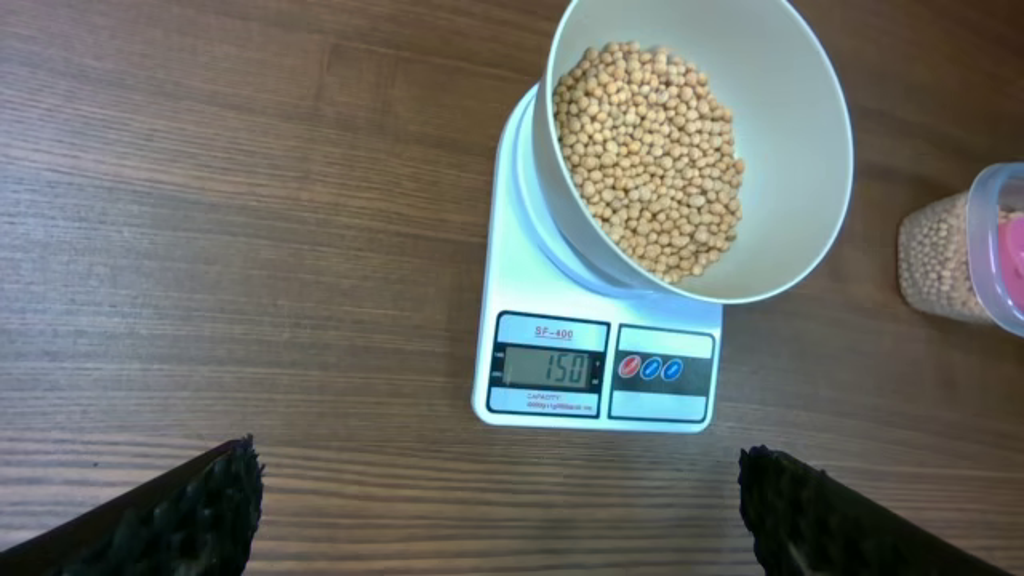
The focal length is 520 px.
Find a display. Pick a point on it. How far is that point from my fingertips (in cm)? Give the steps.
Where the fingertips would meet: pixel (509, 473), depth ≈ 9.5 cm
Display: pixel (538, 367), depth ≈ 28.6 cm
Ahead = object depth - fingertip depth = 28.6 - 9.5 = 19.1 cm
Right of the fingertips ≈ 1.4 cm
Down from the fingertips ≈ 0.9 cm
Straight-line distance = √(ahead² + right² + down²) = √(19.1² + 1.4² + 0.9²) = 19.2 cm
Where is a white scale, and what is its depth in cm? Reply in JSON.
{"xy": [596, 349], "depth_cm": 29.6}
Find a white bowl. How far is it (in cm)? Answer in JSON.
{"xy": [744, 39], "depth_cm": 27.7}
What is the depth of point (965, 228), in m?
0.347
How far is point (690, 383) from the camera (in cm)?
31.4
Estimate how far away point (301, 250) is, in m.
0.272
